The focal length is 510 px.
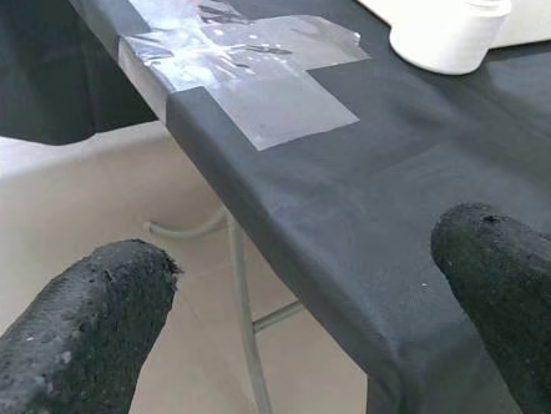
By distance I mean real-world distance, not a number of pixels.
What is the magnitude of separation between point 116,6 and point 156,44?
0.05 meters

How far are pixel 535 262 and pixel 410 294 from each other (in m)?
0.09

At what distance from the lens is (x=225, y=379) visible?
0.85 m

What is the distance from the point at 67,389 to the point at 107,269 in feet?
0.08

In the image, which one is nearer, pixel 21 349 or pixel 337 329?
pixel 21 349

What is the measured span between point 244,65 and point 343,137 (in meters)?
0.07

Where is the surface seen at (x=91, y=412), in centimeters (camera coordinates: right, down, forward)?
(-2.4, 2.7, 6.7)

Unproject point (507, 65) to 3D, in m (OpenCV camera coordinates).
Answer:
(0.135, -0.082, 0.288)

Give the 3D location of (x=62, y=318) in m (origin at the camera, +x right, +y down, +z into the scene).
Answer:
(-0.028, 0.015, 0.068)

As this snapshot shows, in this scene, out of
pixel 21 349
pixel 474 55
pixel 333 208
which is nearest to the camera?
pixel 21 349

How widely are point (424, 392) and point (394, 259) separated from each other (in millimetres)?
44

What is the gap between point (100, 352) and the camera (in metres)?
0.07

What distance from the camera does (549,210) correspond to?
20.3cm

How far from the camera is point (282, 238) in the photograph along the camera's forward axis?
17.6 centimetres

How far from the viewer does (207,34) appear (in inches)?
10.68

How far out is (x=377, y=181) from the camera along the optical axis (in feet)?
0.66

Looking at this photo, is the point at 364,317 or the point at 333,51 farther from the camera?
the point at 333,51

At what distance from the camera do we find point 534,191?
0.691 feet

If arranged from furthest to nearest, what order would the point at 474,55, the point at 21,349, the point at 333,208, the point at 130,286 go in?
the point at 474,55
the point at 333,208
the point at 130,286
the point at 21,349

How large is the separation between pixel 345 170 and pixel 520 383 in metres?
0.14

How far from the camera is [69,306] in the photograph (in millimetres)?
71

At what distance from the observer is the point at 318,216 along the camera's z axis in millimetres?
184

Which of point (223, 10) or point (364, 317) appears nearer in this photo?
point (364, 317)
